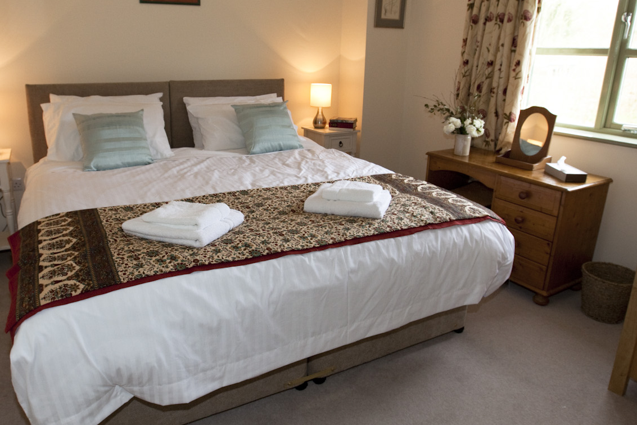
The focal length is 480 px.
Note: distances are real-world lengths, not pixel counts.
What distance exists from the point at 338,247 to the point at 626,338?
4.48 feet

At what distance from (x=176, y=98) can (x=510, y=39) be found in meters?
2.48

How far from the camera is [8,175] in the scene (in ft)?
9.68

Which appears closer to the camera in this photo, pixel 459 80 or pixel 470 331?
pixel 470 331

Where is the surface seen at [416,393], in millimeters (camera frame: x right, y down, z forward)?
(421, 793, 2229)

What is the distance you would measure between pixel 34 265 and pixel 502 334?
2.32 m

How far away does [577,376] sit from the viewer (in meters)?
2.45

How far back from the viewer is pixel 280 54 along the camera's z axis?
13.8ft

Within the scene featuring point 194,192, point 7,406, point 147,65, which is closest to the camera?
point 7,406

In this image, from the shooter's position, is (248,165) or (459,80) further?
(459,80)

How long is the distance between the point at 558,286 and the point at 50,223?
2.88 metres

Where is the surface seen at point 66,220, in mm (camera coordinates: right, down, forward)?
(-1103, 34, 2013)

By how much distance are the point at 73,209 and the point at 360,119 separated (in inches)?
109

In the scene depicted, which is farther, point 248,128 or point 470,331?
point 248,128

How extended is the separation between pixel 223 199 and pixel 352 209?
657 millimetres

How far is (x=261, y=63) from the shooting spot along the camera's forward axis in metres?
4.14

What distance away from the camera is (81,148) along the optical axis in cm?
297

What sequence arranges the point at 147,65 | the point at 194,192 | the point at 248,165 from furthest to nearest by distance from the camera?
the point at 147,65
the point at 248,165
the point at 194,192

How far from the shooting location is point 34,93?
10.5ft

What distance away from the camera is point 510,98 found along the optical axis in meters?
3.53

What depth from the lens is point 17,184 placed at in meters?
3.40

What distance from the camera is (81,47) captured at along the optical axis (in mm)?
3368

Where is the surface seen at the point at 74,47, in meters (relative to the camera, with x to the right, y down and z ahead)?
(-1.80, -1.21, 3.34)
